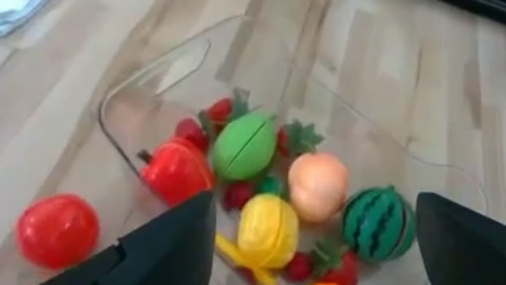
* **the watermelon side relative to gripper (left/right):** right
* **fingertip offset to the Produce:** 0.3 cm to the left; 12.3 cm down; 19.3 cm forward
* **the watermelon vertical alignment error from the gripper's centerline, hand camera:** 12.3 cm down
